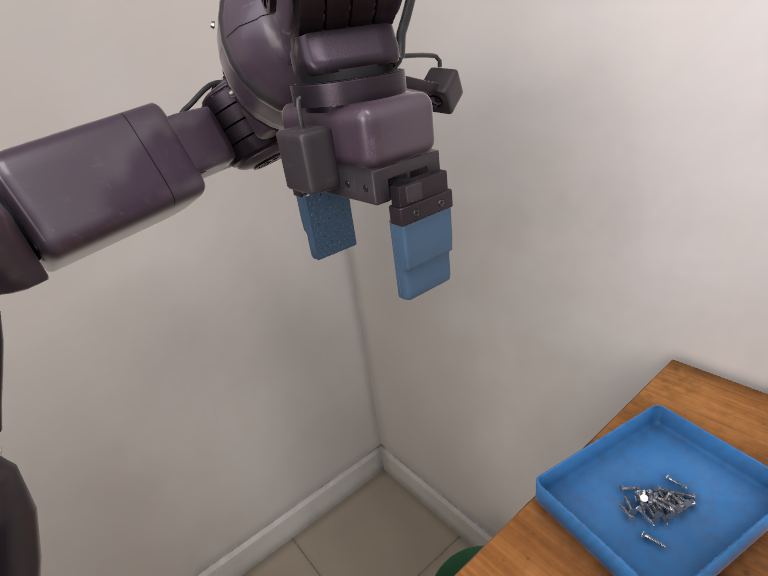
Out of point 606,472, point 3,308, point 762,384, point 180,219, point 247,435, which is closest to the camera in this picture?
point 606,472

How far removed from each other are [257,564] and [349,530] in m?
0.28

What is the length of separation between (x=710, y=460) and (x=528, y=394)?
439 millimetres

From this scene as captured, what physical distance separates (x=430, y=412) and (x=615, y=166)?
829 mm

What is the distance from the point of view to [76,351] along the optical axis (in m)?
0.95

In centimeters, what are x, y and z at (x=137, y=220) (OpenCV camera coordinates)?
(-24.8, -6.8, 48.7)

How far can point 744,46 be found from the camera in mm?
504

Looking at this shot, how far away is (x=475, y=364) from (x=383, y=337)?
13.45 inches

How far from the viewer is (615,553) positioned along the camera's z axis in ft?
1.41

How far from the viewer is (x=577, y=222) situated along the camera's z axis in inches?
28.89

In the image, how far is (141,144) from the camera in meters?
0.48

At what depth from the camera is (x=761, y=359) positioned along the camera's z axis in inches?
23.87

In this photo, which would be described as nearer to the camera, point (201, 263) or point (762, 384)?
point (762, 384)

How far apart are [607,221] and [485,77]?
293 mm

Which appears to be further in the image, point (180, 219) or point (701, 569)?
point (180, 219)

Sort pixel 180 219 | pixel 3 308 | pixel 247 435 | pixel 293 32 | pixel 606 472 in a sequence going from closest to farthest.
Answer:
pixel 293 32 < pixel 606 472 < pixel 3 308 < pixel 180 219 < pixel 247 435

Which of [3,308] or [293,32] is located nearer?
[293,32]

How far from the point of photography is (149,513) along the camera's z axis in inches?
45.38

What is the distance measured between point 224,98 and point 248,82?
0.712ft

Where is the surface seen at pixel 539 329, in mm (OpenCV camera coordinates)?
(281, 75, 876)

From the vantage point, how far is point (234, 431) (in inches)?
48.80

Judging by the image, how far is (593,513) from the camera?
0.49 meters

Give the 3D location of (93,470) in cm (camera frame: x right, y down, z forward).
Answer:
(-62.3, 39.1, 103.9)
